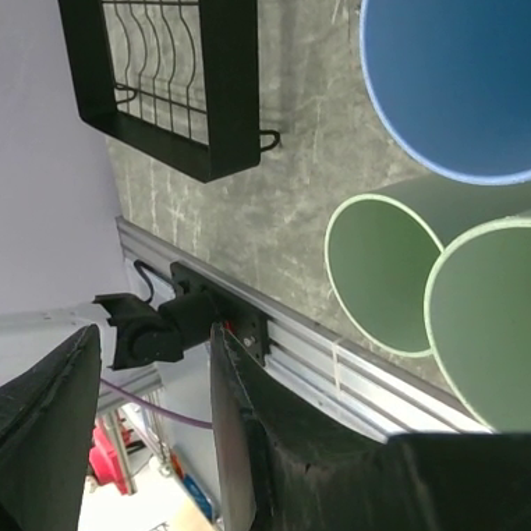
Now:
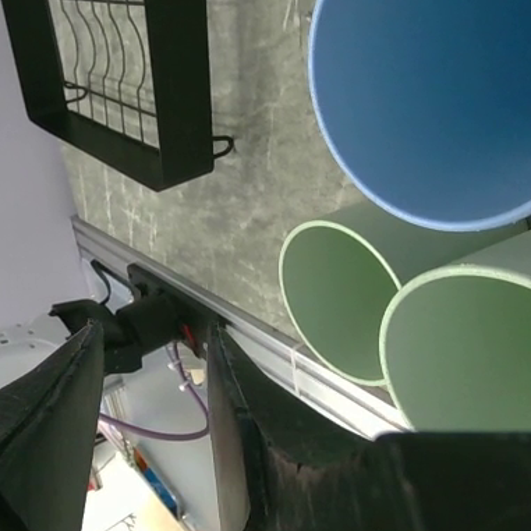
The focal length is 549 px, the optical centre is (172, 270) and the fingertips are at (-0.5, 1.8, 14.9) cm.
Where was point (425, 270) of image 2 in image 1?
[469, 227]
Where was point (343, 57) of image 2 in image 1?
[392, 29]
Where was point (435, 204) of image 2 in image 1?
[479, 160]
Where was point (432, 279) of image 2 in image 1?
[476, 235]
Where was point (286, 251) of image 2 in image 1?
[331, 230]
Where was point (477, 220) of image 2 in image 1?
[519, 170]
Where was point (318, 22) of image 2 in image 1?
[368, 2]
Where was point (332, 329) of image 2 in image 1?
[378, 303]
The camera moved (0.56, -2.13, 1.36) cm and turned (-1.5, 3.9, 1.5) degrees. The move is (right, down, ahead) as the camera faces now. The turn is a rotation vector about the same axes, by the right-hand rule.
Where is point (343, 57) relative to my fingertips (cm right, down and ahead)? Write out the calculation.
Match in image 1: (392, 29)
Lens distortion: small
With the camera's turn undone = (392, 29) rotated by (1.5, -3.9, -1.5) degrees = (346, 13)
Disparity in y = 13 − 57 = -44 px
Pixels from centre = 13 − 270 = -257 px
Depth = (focal length × move down − pixels from centre × move ahead) ÷ disparity = (549 × (-2.13) − (-257) × 1.36) ÷ (-44) = (-1169.37 − (-349.52)) ÷ (-44) = -819.85 ÷ (-44) = 18.6 cm
Right of the camera = (x − centre x) × depth ÷ focal length = (343 − 172) × 18.6 ÷ 549 = 5.8 cm
Down from the camera = (y − centre y) × depth ÷ focal length = (57 − 270) × 18.6 ÷ 549 = -7.2 cm
From the fingertips = (right, down, depth) − fingertips = (5.8, -7.2, 18.6) − (-0.5, 1.8, 14.9) = (6.3, -9.0, 3.7) cm
Would closing now pinch that exact spot? no
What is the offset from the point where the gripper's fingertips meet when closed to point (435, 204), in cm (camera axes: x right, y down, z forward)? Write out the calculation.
Match in image 1: (479, 160)
Lens distortion: small
With the camera's turn undone = (479, 160) rotated by (1.5, -3.9, -1.5) degrees = (430, 142)
Disparity in y = 142 − 204 = -62 px
Pixels from centre = 142 − 270 = -128 px
Depth = (focal length × move down − pixels from centre × move ahead) ÷ disparity = (549 × (-2.13) − (-128) × 1.36) ÷ (-62) = (-1169.37 − (-174.08)) ÷ (-62) = -995.29 ÷ (-62) = 16.1 cm
Right of the camera = (x − centre x) × depth ÷ focal length = (435 − 172) × 16.1 ÷ 549 = 7.7 cm
Down from the camera = (y − centre y) × depth ÷ focal length = (204 − 270) × 16.1 ÷ 549 = -1.9 cm
From the fingertips = (right, down, depth) − fingertips = (7.7, -1.9, 16.1) − (-0.5, 1.8, 14.9) = (8.2, -3.7, 1.2) cm
Would closing now pinch that exact spot? no
